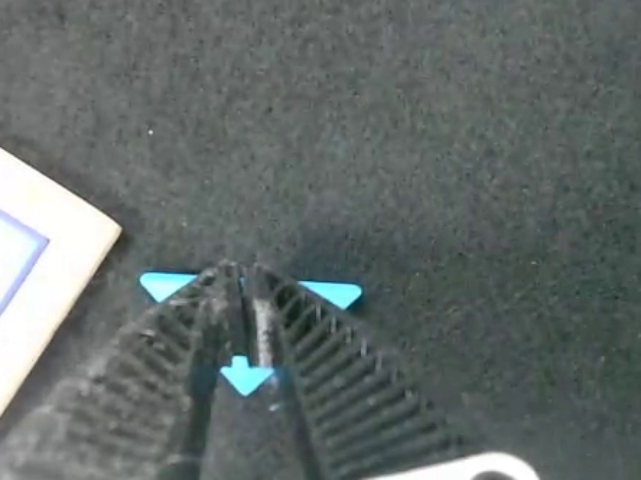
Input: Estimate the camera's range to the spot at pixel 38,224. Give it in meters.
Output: approx. 0.142 m
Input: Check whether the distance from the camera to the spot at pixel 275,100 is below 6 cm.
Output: no
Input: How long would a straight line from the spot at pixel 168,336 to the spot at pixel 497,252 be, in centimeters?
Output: approx. 8.3 cm
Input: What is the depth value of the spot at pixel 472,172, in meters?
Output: approx. 0.154 m
